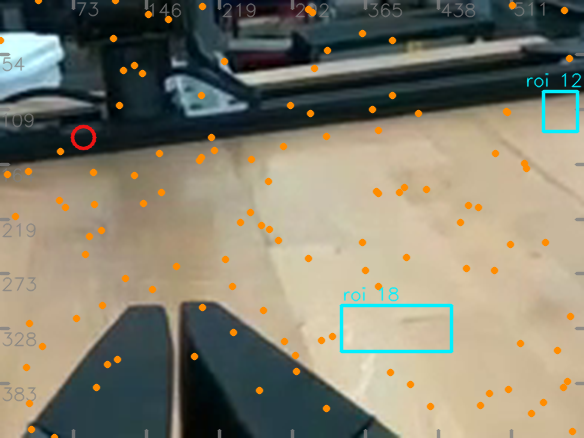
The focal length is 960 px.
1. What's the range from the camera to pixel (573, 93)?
0.81m.
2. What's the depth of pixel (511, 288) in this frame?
0.52m.
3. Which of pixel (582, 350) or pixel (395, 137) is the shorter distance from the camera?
Pixel (582, 350).
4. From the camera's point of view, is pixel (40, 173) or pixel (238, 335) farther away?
Pixel (40, 173).
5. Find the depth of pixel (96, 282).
0.54m.
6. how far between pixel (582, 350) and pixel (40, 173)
0.42m.
